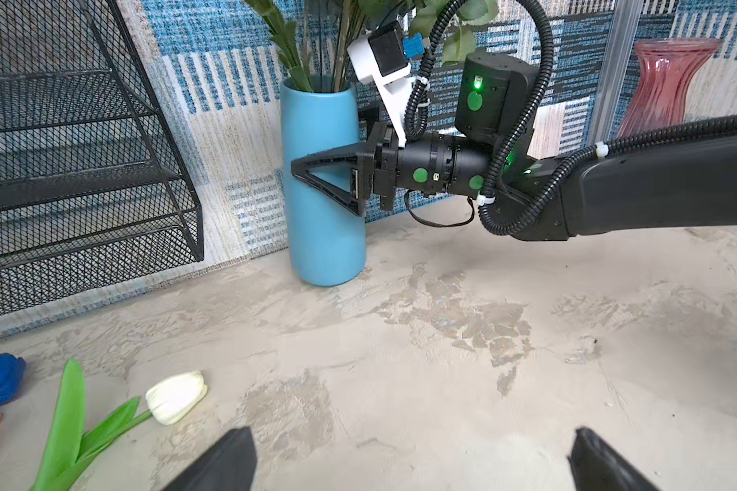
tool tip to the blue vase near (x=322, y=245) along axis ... 290mm.
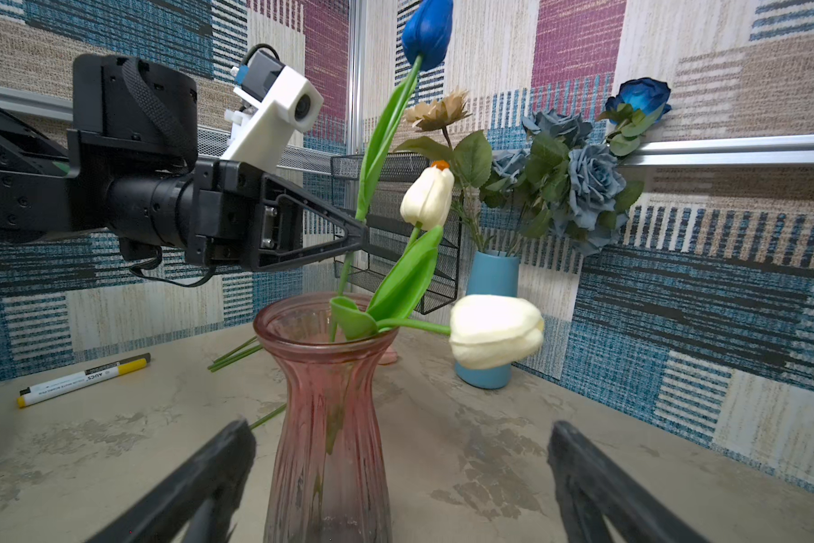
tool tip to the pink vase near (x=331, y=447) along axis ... 68mm.
